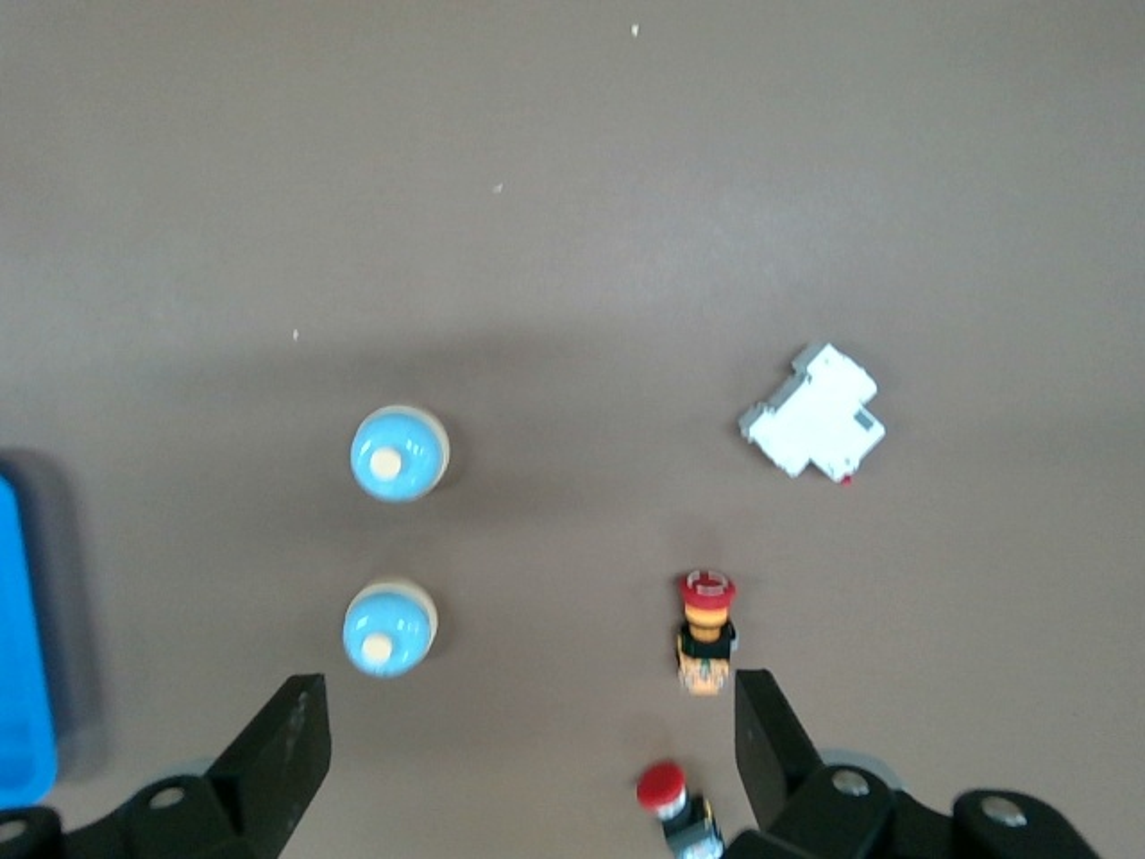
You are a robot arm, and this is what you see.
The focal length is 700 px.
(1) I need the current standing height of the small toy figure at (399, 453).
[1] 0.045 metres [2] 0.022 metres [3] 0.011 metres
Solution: 1
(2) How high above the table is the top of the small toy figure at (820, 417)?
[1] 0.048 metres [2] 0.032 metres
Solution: 2
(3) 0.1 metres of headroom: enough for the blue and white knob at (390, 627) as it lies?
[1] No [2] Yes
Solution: 2
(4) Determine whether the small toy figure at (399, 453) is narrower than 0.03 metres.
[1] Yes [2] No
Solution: 2
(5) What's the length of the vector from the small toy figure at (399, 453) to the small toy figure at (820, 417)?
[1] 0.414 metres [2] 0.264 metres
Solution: 2
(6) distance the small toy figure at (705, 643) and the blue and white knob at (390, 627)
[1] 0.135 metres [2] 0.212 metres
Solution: 2
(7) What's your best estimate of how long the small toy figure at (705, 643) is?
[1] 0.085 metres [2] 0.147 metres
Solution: 1
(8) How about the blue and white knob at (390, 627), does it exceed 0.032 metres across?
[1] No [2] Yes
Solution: 2
